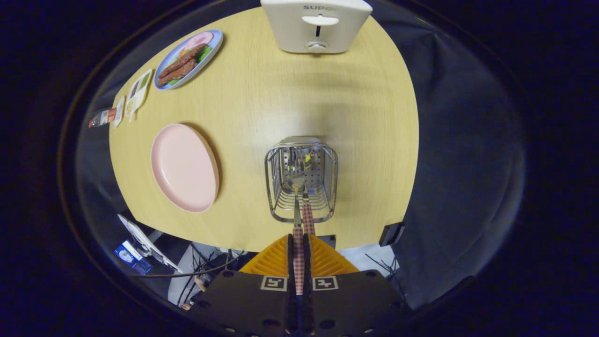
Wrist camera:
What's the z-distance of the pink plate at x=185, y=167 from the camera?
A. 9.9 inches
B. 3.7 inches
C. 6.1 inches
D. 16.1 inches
A
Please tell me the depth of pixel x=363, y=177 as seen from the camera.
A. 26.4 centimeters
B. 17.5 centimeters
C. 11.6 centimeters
A
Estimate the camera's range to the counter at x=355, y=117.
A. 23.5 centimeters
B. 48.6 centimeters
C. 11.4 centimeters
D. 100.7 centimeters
A
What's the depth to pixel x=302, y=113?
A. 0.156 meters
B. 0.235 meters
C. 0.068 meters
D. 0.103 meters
B
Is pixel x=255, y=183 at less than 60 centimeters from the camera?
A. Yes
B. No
A
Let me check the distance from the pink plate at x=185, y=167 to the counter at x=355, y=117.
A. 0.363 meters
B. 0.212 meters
A
